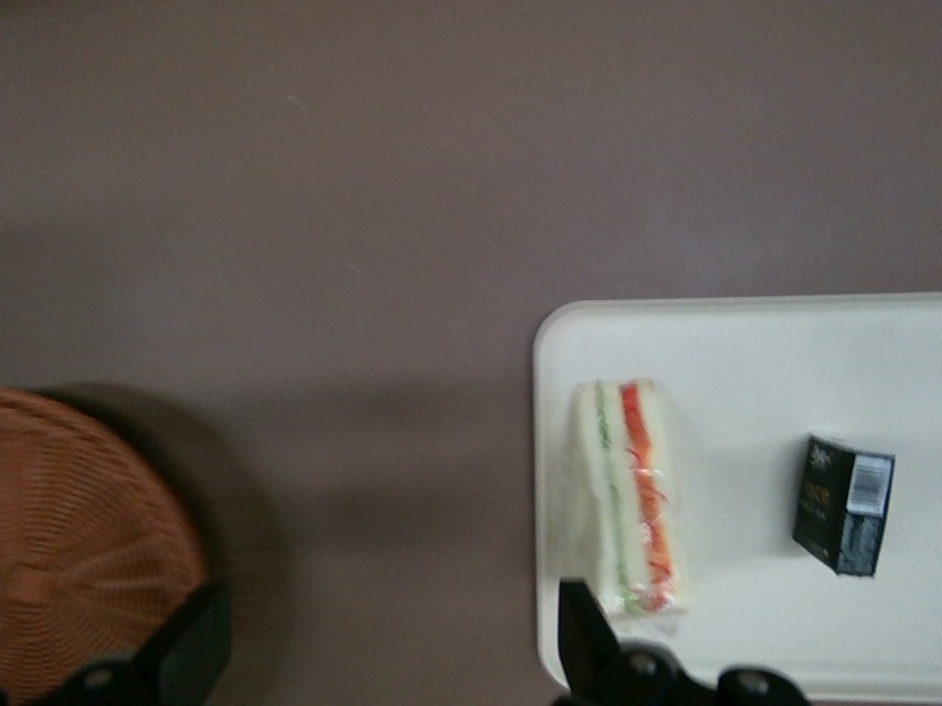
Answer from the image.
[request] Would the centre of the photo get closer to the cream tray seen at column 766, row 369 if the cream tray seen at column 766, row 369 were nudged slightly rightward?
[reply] no
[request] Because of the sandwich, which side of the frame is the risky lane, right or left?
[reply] right
